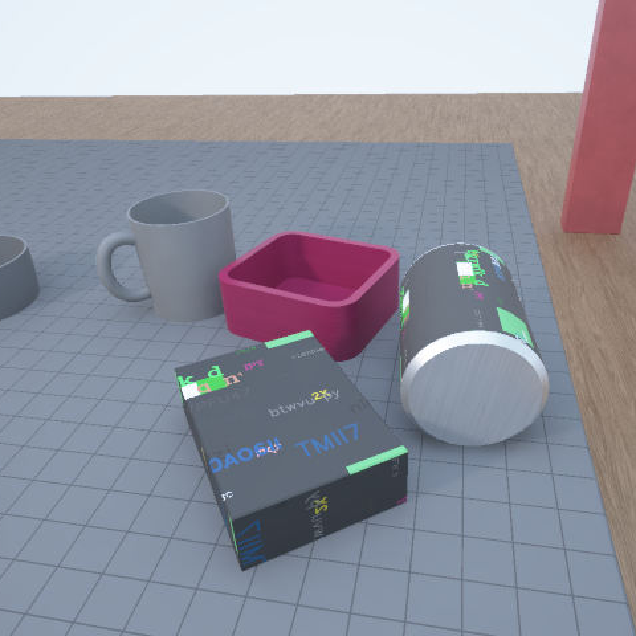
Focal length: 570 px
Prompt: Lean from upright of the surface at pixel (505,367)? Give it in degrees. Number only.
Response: 0

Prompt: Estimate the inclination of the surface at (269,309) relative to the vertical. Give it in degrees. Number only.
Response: 0

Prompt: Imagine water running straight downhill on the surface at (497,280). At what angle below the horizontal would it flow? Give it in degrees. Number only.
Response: 29

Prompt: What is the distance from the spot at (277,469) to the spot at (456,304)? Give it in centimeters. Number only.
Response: 12

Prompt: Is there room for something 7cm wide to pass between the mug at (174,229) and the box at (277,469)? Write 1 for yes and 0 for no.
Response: 1

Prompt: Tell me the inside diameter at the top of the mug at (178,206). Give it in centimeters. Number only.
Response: 7

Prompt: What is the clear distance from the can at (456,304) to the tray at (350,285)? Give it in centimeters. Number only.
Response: 2

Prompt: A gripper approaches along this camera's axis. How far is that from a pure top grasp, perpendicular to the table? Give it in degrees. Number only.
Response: 59

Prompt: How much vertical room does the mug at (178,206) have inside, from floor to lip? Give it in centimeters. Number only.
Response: 7

